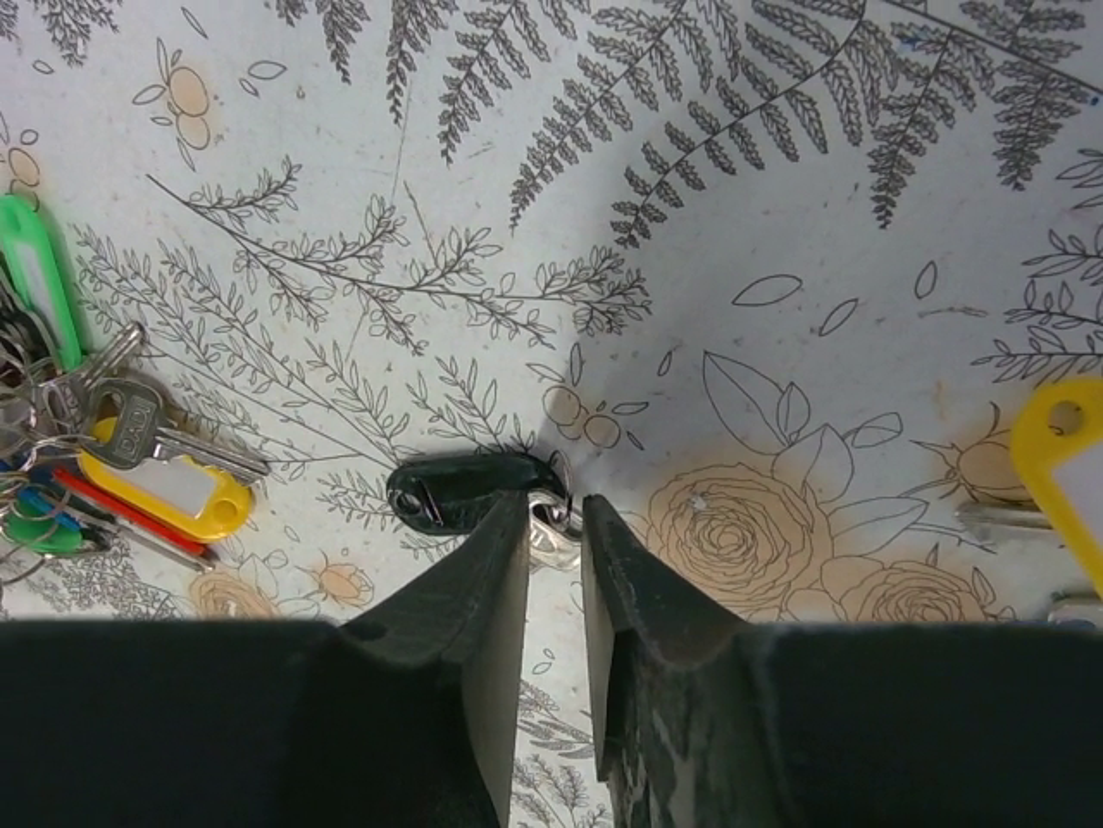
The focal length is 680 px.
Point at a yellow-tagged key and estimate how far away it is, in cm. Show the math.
Location: (200, 501)
Endpoints: (150, 513), (178, 457)
Size in pixels = √((178 - 150)² + (513 - 457)²) = 63 px
Actual size ≈ 1.9 cm
Depth = focal length × actual size / size in pixels = 680 × 1.9 / 63 = 20.5 cm
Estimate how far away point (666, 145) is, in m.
0.117
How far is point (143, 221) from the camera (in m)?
0.163
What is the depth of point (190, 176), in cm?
15.2
